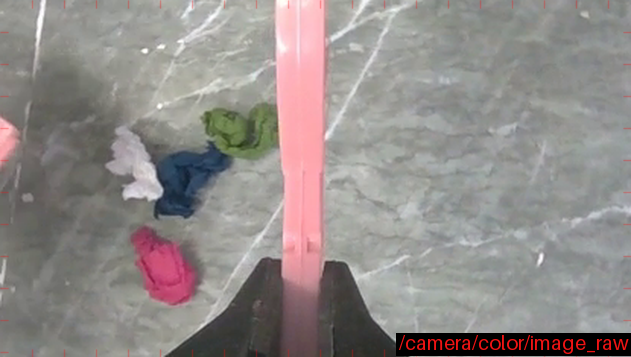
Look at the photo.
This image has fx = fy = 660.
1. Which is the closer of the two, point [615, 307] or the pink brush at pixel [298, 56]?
the pink brush at pixel [298, 56]
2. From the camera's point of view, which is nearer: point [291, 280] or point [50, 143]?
point [291, 280]
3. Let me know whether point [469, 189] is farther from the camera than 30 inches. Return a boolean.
false
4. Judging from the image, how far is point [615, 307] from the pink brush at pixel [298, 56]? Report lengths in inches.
14.0 inches
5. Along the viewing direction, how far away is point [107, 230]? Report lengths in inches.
16.8 inches
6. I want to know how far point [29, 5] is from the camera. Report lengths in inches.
16.6 inches
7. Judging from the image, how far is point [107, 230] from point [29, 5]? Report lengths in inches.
5.9 inches
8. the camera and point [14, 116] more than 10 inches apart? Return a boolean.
true
